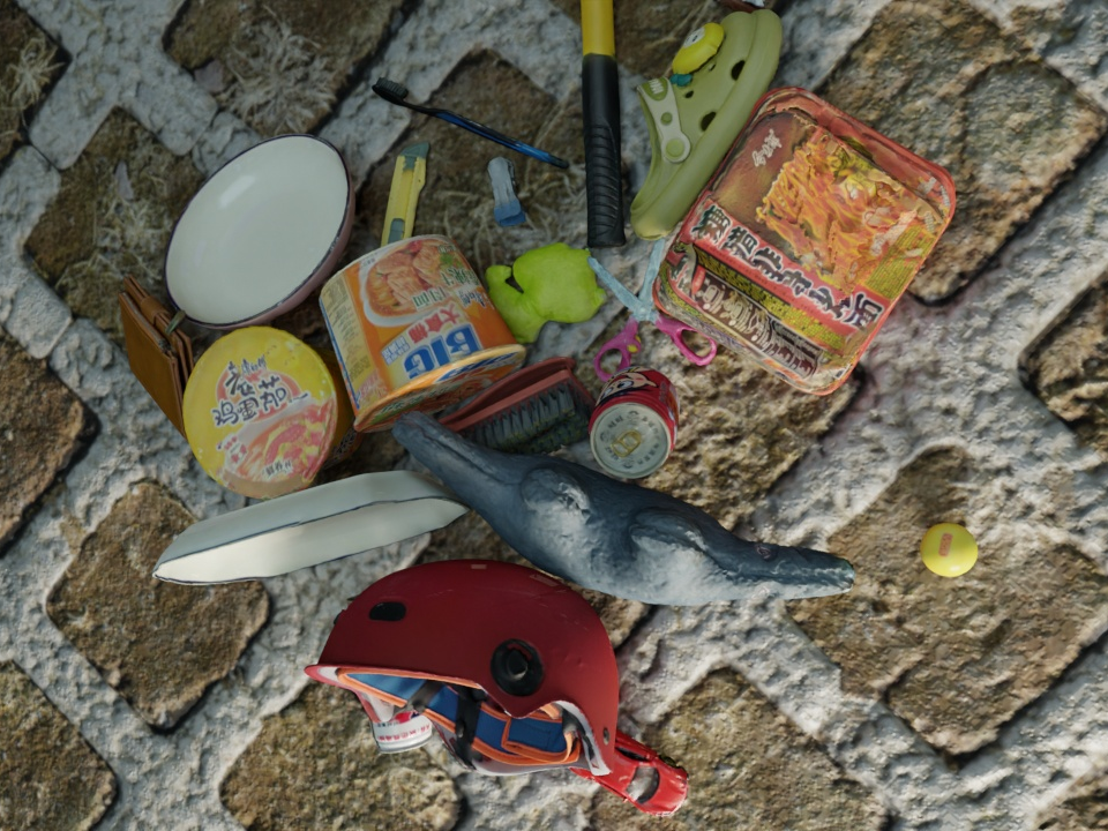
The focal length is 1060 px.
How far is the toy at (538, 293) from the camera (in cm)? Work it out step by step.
Endpoints: (497, 310), (593, 271)
Real size ≈ 8.5 cm
Size in the image = √((593 − 497)² + (310 − 271)²) = 104 px
Depth = focal length × real size / size in the image = 1060 × 8.5 / 104 = 86.6 cm
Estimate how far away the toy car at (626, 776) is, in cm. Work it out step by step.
Endpoints: (571, 770), (688, 790)
Real size ≈ 9.8 cm
Size in the image = √((688 − 571)² + (790 − 770)²) = 119 px
Depth = focal length × real size / size in the image = 1060 × 9.8 / 119 = 87.3 cm
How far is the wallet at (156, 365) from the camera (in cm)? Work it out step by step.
Endpoints: (126, 276), (184, 436)
Real size ≈ 14.7 cm
Size in the image = √((184 − 126)² + (436 − 276)²) = 170 px
Depth = focal length × real size / size in the image = 1060 × 14.7 / 170 = 91.7 cm
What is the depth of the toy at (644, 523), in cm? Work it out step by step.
Endpoints: (393, 433), (848, 590)
Real size ≈ 37.2 cm
Size in the image = √((848 − 393)² + (590 − 433)²) = 481 px
Depth = focal length × real size / size in the image = 1060 × 37.2 / 481 = 82.0 cm
